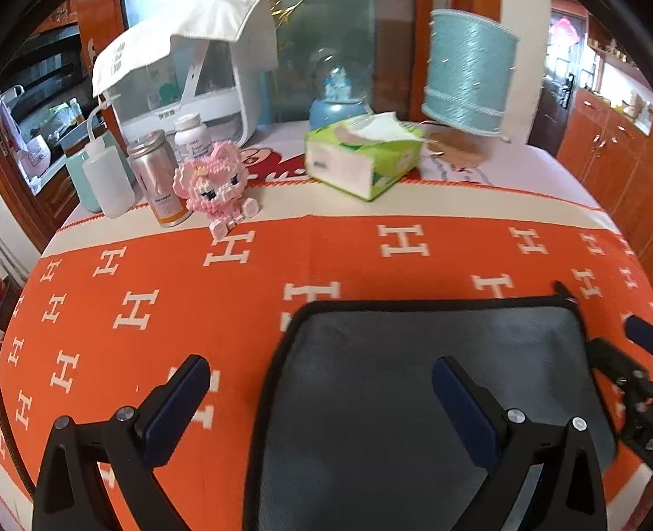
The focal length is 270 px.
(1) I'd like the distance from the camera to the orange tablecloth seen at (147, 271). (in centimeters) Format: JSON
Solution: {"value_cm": 24.2}
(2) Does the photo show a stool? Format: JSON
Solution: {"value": false}
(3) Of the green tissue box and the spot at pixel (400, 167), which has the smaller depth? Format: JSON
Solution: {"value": "green tissue box"}
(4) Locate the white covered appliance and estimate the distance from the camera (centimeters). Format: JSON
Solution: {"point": [182, 72], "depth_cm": 32.9}
